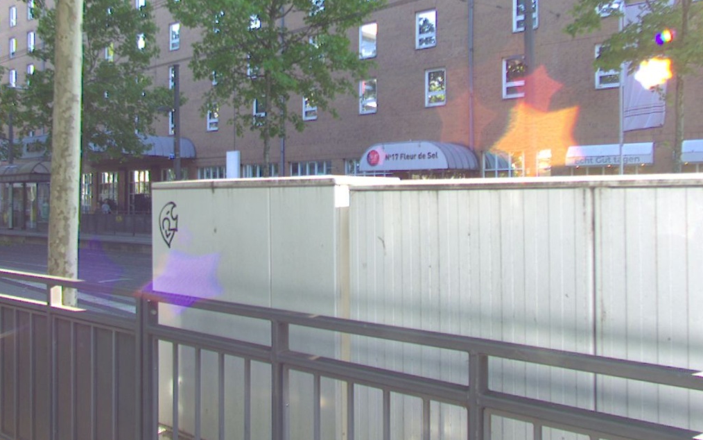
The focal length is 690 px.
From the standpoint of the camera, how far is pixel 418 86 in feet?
109

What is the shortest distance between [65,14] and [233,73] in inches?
708

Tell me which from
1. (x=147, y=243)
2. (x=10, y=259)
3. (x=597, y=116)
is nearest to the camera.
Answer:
(x=147, y=243)

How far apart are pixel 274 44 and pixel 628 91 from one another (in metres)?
11.4

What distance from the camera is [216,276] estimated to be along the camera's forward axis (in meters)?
15.0

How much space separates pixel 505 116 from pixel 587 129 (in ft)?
11.5

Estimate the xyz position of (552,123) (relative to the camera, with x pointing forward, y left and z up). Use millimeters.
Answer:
(29435, -8176, 3862)

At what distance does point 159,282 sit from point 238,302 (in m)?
3.52

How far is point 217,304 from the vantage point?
1085 cm

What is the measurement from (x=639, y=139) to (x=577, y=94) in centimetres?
299

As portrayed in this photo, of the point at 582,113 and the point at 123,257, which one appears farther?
the point at 582,113

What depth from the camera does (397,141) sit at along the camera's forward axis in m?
33.9

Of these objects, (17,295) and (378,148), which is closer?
(17,295)

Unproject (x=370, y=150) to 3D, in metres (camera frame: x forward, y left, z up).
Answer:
(31.46, -0.80, 3.05)

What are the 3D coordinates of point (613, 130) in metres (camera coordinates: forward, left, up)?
(28.05, -10.05, 3.38)

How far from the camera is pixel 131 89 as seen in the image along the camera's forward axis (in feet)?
87.9

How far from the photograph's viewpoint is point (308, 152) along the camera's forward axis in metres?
37.4

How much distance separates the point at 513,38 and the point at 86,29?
92.8 feet

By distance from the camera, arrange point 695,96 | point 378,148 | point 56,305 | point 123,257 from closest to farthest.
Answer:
point 56,305, point 123,257, point 695,96, point 378,148

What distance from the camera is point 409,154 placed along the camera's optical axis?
30274 mm

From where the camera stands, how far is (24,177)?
95.0 ft

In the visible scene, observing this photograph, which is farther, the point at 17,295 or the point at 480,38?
the point at 480,38

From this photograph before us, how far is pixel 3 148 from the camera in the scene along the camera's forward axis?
3894 cm
